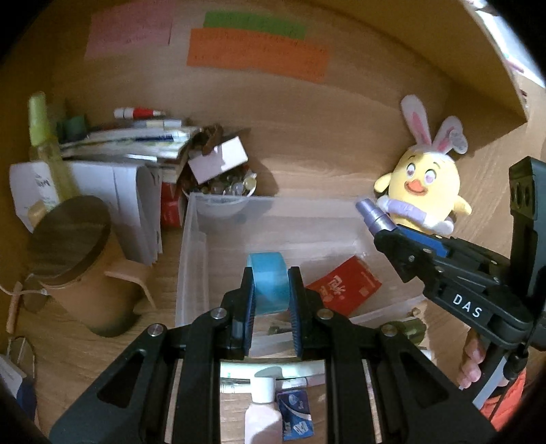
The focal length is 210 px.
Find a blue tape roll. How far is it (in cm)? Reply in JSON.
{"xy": [272, 289], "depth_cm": 10.7}
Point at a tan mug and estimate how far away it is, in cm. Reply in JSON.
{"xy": [101, 298], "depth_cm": 11.2}
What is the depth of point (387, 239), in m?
0.151
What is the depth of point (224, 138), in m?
0.247
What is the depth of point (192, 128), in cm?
22.6
